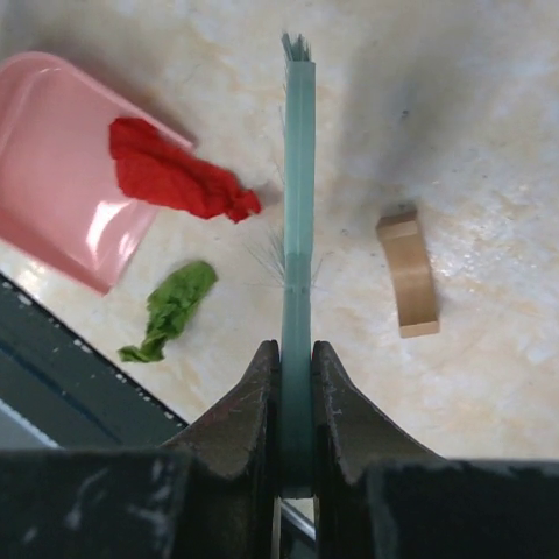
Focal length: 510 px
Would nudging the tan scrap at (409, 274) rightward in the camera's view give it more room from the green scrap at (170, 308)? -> Yes
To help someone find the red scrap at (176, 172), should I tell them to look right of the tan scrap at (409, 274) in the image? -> No
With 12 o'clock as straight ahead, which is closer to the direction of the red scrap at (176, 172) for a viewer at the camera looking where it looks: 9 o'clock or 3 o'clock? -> 9 o'clock
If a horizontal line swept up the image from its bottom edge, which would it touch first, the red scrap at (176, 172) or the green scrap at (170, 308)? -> The green scrap
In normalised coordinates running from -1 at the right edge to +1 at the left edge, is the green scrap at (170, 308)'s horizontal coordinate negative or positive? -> Positive
